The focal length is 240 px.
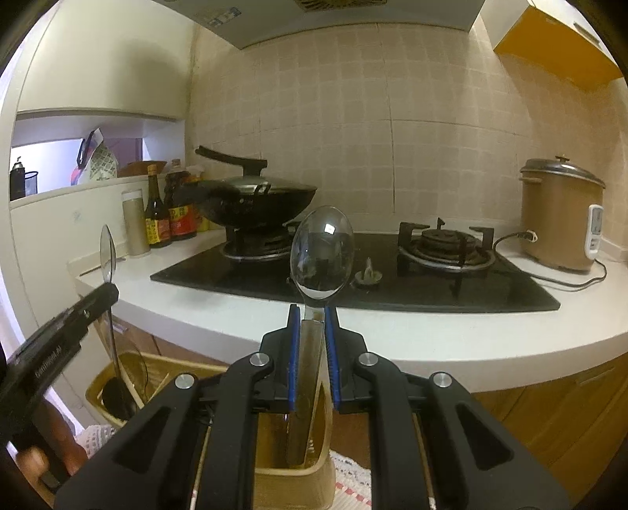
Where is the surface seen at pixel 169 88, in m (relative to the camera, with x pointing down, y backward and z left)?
(-0.686, -0.682, 0.589)

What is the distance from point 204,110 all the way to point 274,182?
69.8cm

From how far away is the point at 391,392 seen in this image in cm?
6.2

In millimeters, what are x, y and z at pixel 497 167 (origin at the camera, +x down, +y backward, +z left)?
(-286, -580, -602)

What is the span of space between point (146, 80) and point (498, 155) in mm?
1279

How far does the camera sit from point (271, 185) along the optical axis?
41.4cm

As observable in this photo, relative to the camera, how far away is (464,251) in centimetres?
37.4

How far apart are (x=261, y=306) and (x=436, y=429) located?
281mm

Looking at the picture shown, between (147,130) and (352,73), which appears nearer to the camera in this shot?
(352,73)

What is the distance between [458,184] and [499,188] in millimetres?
158

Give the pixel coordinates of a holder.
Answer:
(298, 477)

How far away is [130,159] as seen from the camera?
37.30 inches

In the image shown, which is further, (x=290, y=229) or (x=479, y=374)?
(x=290, y=229)

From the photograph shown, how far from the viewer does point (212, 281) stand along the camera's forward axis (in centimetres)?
39.4

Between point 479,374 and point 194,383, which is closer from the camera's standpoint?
point 194,383

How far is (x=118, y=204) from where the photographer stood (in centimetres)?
58.4

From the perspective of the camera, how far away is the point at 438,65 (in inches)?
20.82

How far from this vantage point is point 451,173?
640 millimetres
